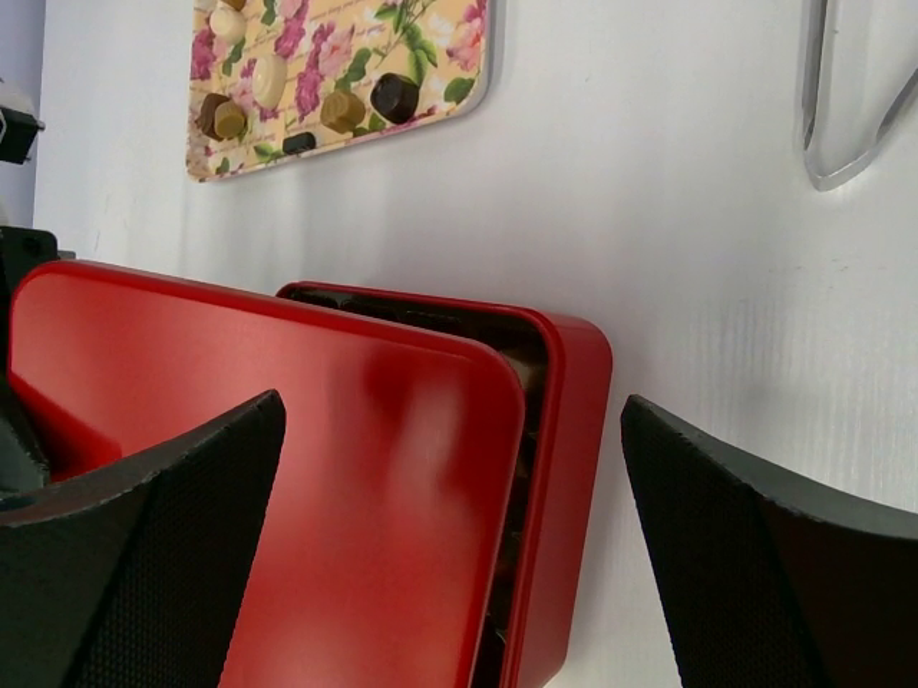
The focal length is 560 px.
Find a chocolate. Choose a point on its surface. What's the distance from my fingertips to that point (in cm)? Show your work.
Where the fingertips would meet: pixel (450, 411), depth: about 14.9 cm
Chocolate: pixel (339, 108), depth: about 35.1 cm
Forward = object depth - fingertip depth = 35.1 - 14.9 = 20.2 cm
Right of the fingertips: about -7.4 cm
Down from the fingertips: about -16.6 cm
Total distance = sqrt(forward^2 + right^2 + down^2) = sqrt(20.2^2 + (-7.4)^2 + (-16.6)^2) = 27.2 cm
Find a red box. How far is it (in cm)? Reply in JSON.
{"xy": [568, 459], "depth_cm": 23.0}
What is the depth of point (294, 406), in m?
0.174
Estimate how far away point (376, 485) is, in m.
0.169
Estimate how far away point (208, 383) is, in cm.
17.8
